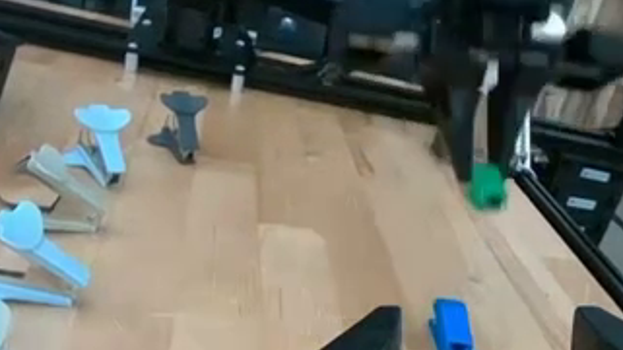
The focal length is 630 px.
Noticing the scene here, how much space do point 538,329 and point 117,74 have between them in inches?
19.33

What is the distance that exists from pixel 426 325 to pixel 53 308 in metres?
0.218

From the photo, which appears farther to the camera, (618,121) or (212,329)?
(618,121)

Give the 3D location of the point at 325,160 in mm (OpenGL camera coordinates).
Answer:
(15, 14, -622)

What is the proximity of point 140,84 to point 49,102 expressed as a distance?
0.112 m

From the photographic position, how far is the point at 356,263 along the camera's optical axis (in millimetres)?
458

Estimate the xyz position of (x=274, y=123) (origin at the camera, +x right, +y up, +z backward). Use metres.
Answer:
(-0.035, 0.052, -0.677)

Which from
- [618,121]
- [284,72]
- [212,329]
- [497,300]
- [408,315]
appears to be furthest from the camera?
[618,121]

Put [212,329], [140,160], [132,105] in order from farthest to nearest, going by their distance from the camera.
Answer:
[132,105] > [140,160] > [212,329]

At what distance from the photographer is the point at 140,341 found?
1.123 ft

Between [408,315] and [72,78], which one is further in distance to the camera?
[72,78]

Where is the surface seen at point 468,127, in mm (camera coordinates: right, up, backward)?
(98, 30, -386)

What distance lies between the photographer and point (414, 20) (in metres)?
0.380

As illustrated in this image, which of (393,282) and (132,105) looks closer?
(393,282)

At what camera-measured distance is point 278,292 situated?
0.407m

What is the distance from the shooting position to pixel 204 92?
0.714m

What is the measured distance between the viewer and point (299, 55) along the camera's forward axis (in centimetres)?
81.7

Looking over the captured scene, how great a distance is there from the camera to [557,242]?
1.880 ft

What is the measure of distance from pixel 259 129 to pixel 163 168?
0.148 metres

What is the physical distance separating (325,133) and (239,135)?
10.3cm

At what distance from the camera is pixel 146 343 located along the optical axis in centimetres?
34.3

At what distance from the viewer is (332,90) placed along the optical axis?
0.780 meters

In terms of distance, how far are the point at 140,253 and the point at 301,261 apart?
0.104 meters
